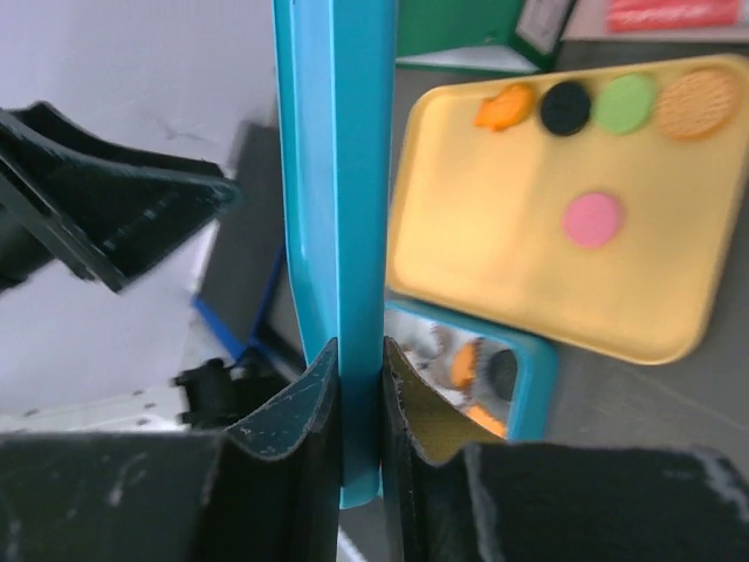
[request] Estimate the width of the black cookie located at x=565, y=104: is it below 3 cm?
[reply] No.
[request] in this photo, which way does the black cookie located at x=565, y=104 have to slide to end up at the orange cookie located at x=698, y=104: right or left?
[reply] Right.
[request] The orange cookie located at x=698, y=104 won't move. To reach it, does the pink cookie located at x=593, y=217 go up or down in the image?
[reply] Up.
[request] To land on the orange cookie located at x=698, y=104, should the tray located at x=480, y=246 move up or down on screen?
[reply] Up.
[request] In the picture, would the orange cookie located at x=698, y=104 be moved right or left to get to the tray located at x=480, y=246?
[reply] Left.
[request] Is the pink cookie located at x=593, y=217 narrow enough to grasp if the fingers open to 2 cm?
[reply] No.
